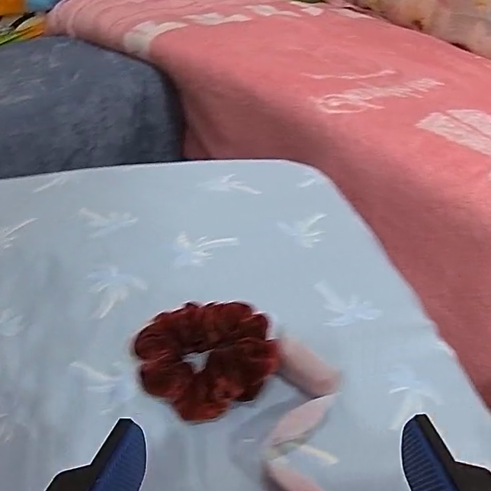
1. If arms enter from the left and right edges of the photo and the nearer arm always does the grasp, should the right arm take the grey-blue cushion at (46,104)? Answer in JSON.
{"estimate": "no"}
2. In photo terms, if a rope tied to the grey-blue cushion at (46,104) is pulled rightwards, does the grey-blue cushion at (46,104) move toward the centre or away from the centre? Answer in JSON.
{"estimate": "toward the centre"}
